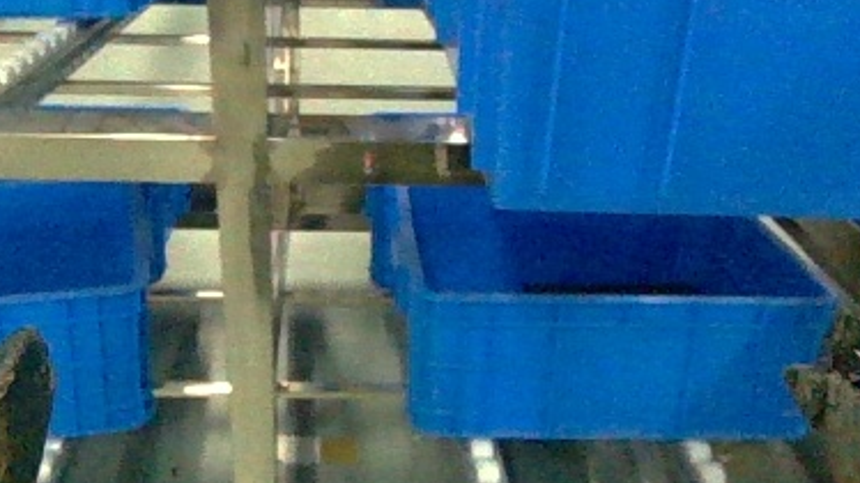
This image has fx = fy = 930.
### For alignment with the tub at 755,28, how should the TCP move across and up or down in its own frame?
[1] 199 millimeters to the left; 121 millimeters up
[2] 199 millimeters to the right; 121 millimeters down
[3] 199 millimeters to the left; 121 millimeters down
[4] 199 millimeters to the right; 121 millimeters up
2

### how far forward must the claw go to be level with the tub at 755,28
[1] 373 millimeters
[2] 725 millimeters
1

